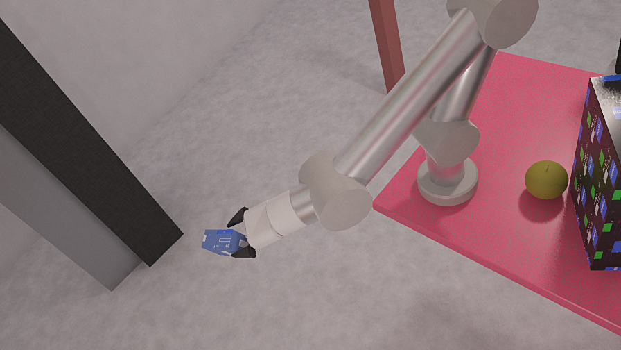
Query: Camera distance of the box seen at x=224, y=241? Round it.
Result: The depth of the box seen at x=224, y=241 is 90 centimeters.
Query: How far off is the surface at x=445, y=173 from whoever took this picture? Round it.
Result: The surface at x=445, y=173 has a depth from the camera of 100 centimeters.
Query: how far is the surface at x=477, y=170 from the box seen at x=224, y=241 in real life
Round it.
Result: The 3D distance between the box seen at x=224, y=241 and the surface at x=477, y=170 comes to 56 centimeters.
